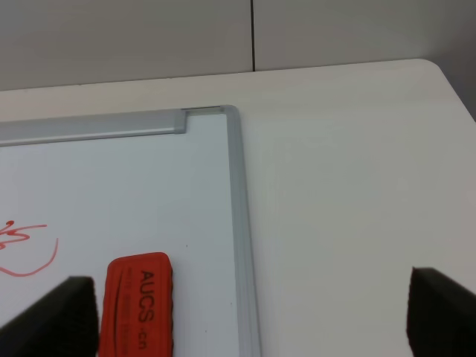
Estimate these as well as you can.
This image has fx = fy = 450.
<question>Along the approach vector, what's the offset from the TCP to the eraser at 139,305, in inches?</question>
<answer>8.6 in</answer>
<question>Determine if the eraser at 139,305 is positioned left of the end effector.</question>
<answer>Yep</answer>
